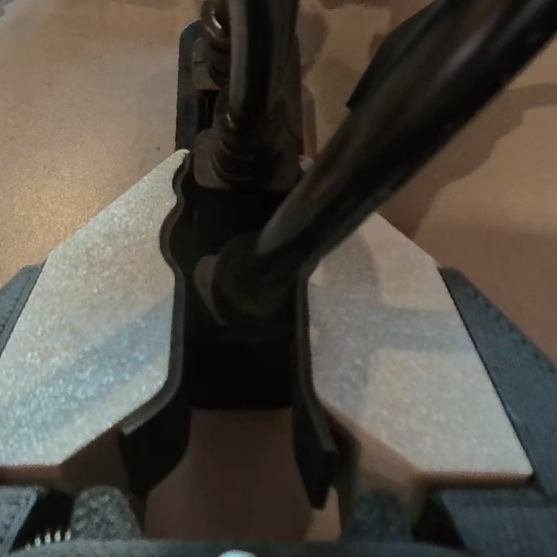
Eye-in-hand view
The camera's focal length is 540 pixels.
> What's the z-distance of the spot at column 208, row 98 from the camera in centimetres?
14.5 cm.
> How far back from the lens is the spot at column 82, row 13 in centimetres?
18.6 cm.
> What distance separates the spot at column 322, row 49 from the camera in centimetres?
19.2 cm.
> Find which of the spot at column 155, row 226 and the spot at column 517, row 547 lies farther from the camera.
The spot at column 155, row 226.
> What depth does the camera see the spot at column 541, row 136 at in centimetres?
19.2 cm.
